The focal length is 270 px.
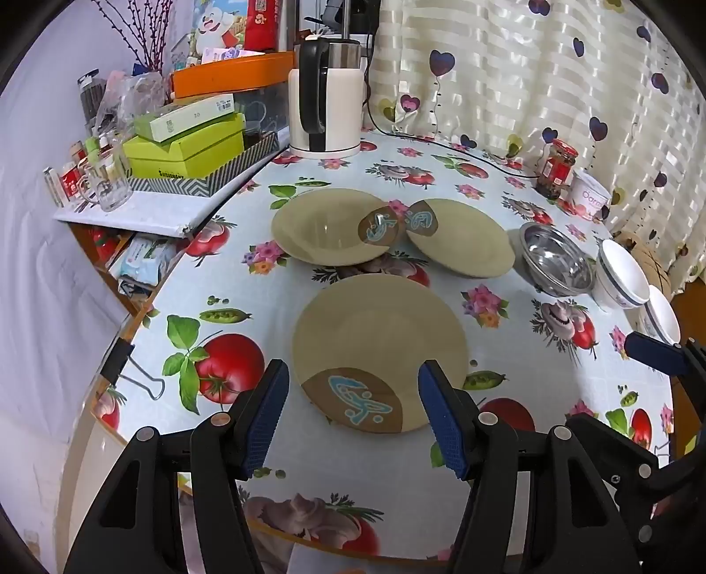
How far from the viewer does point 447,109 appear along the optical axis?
48.9 centimetres

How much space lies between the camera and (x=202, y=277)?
0.894 ft

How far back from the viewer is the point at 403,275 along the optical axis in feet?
0.932

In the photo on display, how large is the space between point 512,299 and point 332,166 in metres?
0.359

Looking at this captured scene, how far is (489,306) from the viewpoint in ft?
0.862

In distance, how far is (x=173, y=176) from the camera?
374 millimetres

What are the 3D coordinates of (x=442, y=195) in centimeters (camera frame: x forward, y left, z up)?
(39.5, -14.6, 16.1)

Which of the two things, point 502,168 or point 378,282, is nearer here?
point 378,282

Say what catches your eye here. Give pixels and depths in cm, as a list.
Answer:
- table (397,499): 15.3 cm

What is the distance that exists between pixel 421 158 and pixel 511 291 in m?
0.352

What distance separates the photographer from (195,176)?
373 mm

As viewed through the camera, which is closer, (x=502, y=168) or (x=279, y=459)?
(x=279, y=459)

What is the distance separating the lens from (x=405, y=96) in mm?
525

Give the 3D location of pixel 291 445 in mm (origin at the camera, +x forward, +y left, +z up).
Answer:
(176, 44, -110)

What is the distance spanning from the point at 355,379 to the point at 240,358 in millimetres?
101

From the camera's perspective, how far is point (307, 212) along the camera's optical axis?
327 mm

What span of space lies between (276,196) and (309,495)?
0.369m

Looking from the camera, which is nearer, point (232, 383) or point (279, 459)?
point (279, 459)
